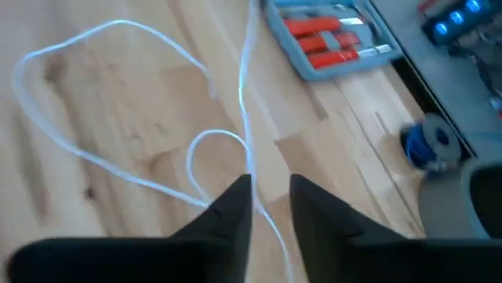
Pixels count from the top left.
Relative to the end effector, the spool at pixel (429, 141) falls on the right.
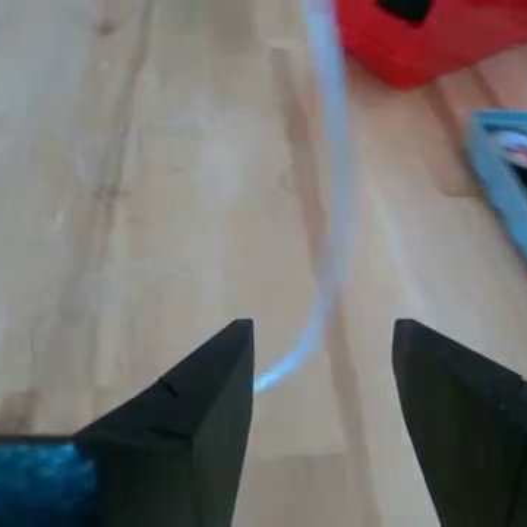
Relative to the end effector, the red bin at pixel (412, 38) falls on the right.
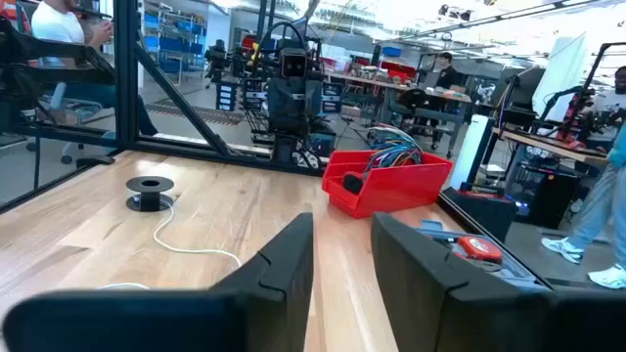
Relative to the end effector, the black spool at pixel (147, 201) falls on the left.
